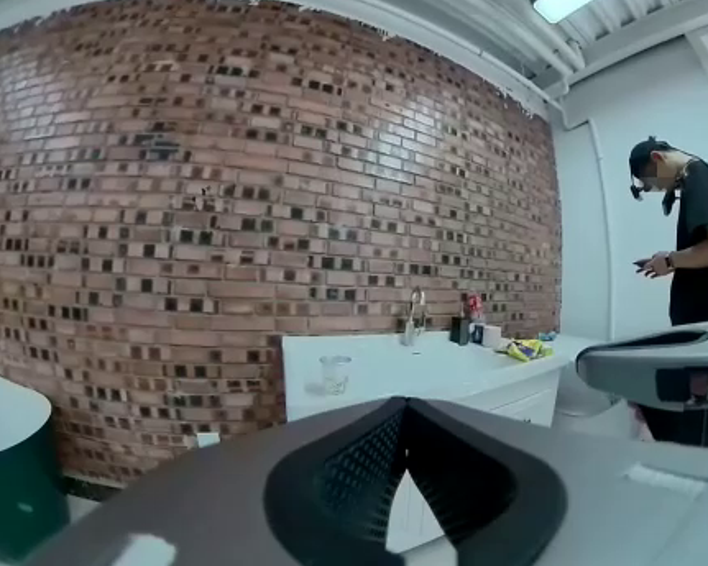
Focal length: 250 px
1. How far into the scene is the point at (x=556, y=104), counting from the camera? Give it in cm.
Estimated at 128.8 centimetres.
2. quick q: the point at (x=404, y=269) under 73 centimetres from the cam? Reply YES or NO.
NO
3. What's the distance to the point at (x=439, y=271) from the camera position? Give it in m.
Estimated at 1.136 metres.
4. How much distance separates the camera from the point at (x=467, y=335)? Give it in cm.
About 106.1 centimetres from the camera.
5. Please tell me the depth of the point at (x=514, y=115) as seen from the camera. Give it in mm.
Somewhere near 1337 millimetres.
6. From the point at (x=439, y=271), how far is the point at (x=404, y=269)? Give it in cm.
They're about 18.9 centimetres apart.
